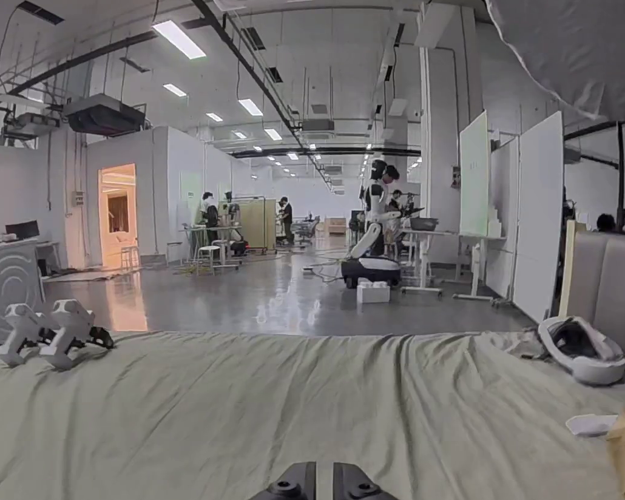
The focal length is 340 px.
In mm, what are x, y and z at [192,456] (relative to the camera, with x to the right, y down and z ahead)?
(-185, 297, 427)

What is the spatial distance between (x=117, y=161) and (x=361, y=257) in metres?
5.760

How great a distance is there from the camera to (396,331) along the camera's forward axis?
2575mm

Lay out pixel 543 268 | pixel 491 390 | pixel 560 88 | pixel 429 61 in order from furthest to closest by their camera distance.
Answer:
pixel 429 61 → pixel 543 268 → pixel 560 88 → pixel 491 390

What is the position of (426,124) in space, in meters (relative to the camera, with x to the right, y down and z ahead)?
(1.924, -2.263, 5.666)

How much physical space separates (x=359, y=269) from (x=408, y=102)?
4435 mm

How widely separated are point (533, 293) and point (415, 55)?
5.407 metres

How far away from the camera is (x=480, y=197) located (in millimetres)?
3674

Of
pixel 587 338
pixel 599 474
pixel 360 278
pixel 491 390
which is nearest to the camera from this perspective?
pixel 599 474

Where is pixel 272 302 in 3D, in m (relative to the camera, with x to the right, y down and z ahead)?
(-0.424, 0.549, 3.624)

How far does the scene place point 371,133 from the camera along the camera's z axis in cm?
725.0

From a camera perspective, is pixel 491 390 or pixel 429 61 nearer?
pixel 491 390

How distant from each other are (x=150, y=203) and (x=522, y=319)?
673.9 centimetres

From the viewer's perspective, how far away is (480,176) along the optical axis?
12.001ft

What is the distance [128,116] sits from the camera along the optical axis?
6.222m

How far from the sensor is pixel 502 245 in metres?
3.494

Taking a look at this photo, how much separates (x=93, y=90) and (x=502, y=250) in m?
7.697

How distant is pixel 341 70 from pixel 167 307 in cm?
600.8

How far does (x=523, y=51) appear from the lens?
92.4 centimetres

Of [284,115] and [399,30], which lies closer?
[399,30]

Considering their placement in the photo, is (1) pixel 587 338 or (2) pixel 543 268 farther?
(2) pixel 543 268

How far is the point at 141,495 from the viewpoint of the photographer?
1.091ft

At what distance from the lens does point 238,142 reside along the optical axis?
7559 mm
